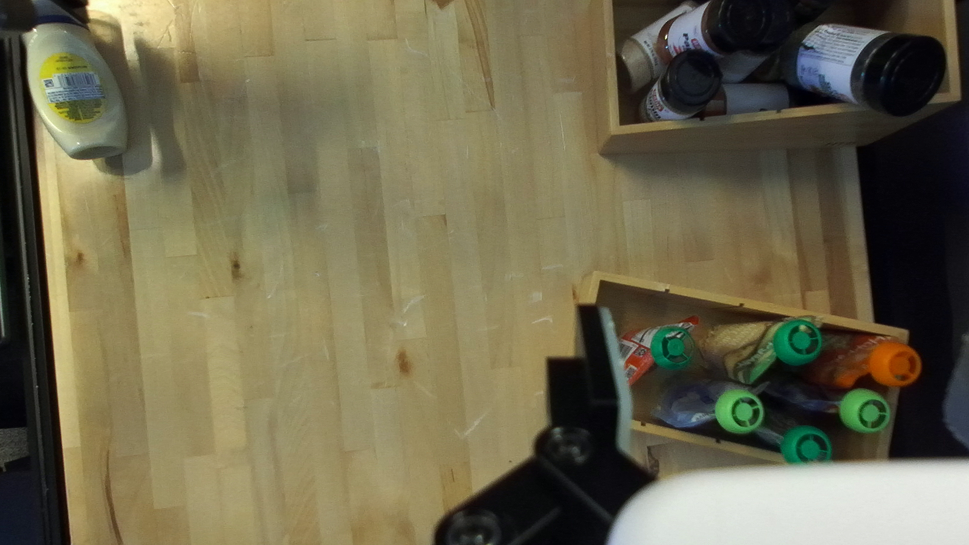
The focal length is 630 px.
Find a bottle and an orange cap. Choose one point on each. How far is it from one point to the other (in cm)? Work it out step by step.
Bottle: at (77, 96), depth ≈ 52.9 cm
Orange cap: at (894, 361), depth ≈ 45.0 cm
Offset in the image plane ≈ 67.2 cm
Depth offset = 52.9 − 45.0 = 7.9 cm
Distance = √(offset in the image plane² + depth offset²) = √(67.2² + 7.9²) = 67.7 cm
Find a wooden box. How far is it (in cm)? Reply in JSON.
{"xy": [830, 125], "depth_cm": 55.8}
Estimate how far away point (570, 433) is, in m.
0.118
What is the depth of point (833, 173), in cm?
62.8
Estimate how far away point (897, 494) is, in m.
0.085
